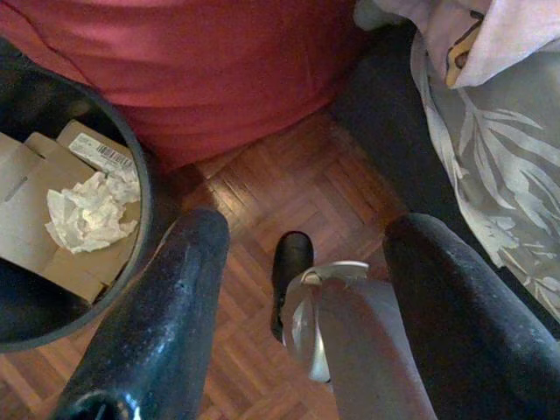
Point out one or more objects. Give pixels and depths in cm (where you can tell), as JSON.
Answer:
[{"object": "bin", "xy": [130, 167]}, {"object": "wood floor", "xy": [288, 187], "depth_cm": 64.0}]

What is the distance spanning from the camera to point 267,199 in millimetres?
638

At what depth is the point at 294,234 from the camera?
0.625m

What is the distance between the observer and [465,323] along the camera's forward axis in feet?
0.211

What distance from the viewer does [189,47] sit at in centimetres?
30.9

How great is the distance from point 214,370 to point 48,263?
1.092 feet

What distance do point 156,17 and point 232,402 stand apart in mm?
606

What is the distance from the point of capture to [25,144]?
0.447 metres

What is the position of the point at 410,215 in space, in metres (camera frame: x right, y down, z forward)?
(0.036, 0.002, 0.098)

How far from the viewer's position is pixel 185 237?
0.259ft

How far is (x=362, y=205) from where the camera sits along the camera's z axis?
2.105 ft

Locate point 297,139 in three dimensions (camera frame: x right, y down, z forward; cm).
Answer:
(2.8, -12.6, 63.9)

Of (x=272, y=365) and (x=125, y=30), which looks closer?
(x=125, y=30)

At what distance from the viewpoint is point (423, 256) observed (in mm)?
82

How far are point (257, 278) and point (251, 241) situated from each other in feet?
0.218

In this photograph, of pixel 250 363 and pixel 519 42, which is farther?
pixel 250 363

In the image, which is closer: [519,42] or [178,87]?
[519,42]

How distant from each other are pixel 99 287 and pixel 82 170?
15.7cm
